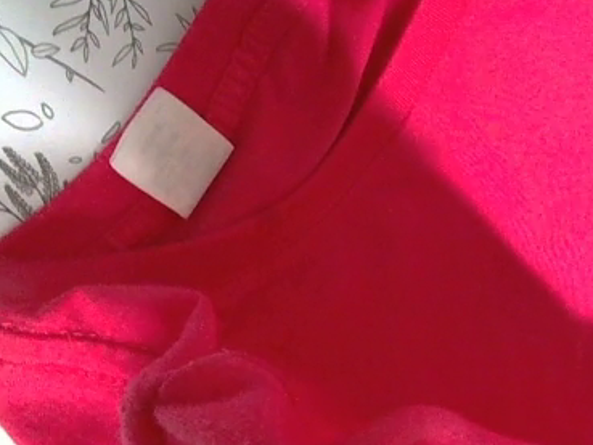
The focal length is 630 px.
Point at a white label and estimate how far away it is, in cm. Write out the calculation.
Position in the image: (172, 151)
Endpoints: (129, 123), (212, 181)
Size in pixels = √((212 − 129)² + (181 − 123)²) = 101 px
True size ≈ 2.7 cm
Distance = focal length × true size ÷ size in pixels = 630 × 2.7 ÷ 101 = 16.8 cm
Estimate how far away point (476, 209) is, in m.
0.24
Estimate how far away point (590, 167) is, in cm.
26.1
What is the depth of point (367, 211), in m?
0.21
